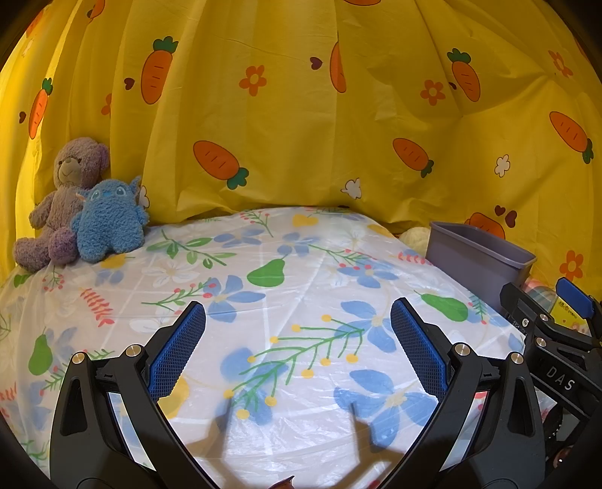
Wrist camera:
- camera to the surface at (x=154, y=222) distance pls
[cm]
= 48.4
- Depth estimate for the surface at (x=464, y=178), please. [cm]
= 57.6
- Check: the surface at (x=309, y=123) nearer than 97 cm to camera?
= Yes.
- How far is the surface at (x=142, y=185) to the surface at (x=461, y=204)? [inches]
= 36.1
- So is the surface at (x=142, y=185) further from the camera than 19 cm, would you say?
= Yes.
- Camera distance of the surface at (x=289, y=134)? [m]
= 0.487
